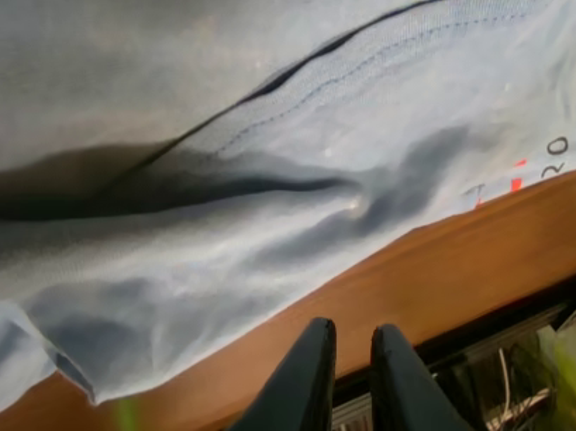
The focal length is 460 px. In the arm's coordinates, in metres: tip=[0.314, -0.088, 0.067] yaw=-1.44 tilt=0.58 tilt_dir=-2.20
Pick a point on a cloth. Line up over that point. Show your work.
Cloth: at (224, 64)
Going straight down, the gripper lands at: (249, 121)
Offset right in the image: about -0.002 m
Offset up in the image: about 0.020 m
Image right, in the arm's axes = (cos(yaw), sin(yaw)) = (cos(-1.44), sin(-1.44)) = (0.130, -0.991)
Image up, in the arm's axes = (-sin(yaw), cos(yaw)) = (0.991, 0.130)
Move = offset right * image right + offset up * image up = -0.002 * (0.130, -0.991) + 0.020 * (0.991, 0.130) = (0.020, 0.005) m
Target = tip + move = (0.314, -0.088) + (0.020, 0.005) = (0.334, -0.083) m
Length of the move = sqrt(0.020^2 + 0.005^2) = 0.021 m
Lined up before the move (within 0.02 m)? 0.021 >= 0.02, so no
